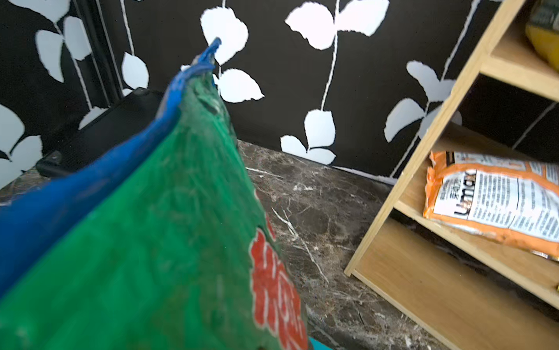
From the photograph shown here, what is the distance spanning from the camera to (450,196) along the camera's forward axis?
0.28m

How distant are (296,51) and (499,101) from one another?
0.38 meters

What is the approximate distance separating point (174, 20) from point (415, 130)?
1.770 ft

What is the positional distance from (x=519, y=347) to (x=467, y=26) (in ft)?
1.49

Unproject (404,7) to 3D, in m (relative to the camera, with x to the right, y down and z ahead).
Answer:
(0.201, -0.247, 0.455)

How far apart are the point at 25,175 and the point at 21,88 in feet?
0.51

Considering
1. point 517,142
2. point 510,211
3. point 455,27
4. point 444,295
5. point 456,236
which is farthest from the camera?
point 517,142

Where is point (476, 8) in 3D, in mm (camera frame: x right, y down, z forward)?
(299, -233, 433)

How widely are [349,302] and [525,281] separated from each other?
209mm

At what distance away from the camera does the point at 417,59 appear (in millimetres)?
488

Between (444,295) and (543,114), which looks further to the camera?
(543,114)

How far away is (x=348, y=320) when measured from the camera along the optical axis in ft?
1.22

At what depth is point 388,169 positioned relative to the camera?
62.5 centimetres

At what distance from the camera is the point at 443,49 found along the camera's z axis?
471 mm

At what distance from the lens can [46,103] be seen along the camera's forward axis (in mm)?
545

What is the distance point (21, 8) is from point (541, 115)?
93.1 cm

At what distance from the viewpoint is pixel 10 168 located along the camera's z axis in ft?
1.64

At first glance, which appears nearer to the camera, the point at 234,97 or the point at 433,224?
the point at 433,224

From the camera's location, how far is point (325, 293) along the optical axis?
39.8cm

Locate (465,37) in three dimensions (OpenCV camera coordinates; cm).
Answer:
(30.0, -20.4, 45.5)

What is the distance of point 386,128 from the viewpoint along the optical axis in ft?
1.88

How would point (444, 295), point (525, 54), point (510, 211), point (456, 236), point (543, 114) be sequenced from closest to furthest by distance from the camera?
1. point (525, 54)
2. point (510, 211)
3. point (456, 236)
4. point (444, 295)
5. point (543, 114)
